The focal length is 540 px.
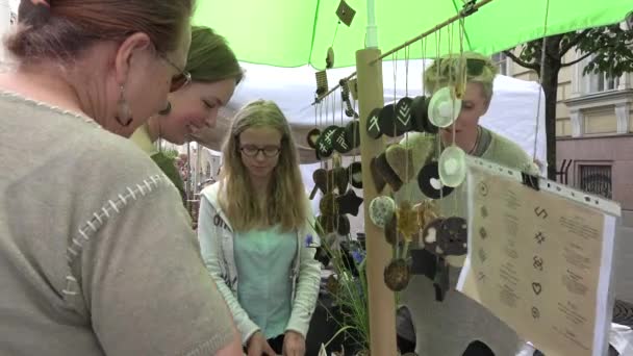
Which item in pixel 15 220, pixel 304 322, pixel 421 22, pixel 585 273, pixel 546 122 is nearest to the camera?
pixel 15 220

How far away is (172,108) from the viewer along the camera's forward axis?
1.18 meters

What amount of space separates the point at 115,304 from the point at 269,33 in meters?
1.89

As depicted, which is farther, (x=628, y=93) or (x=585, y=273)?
(x=628, y=93)

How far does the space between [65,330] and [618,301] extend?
12.3 ft

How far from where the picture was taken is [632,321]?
9.41ft

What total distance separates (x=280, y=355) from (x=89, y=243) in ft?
3.99

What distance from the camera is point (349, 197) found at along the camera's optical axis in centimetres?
138

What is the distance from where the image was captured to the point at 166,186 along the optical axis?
0.51m

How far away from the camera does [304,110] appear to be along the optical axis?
339 cm

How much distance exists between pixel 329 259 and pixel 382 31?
0.92 meters

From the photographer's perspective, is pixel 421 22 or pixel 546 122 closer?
pixel 421 22

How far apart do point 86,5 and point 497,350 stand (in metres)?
1.12

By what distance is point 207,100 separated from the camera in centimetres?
119

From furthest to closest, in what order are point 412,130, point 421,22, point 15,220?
1. point 421,22
2. point 412,130
3. point 15,220

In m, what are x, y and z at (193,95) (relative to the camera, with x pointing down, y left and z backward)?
(-0.18, 0.27, -1.17)

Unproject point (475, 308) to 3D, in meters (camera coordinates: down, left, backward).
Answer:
(0.31, -0.37, -1.25)

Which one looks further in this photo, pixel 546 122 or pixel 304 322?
pixel 546 122

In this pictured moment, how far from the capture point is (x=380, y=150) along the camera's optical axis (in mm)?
1116

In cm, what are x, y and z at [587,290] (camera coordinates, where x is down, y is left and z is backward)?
(14, -35, -69)

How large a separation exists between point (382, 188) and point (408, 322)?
54cm

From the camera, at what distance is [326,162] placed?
1.69 meters

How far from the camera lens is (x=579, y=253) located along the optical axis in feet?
2.27
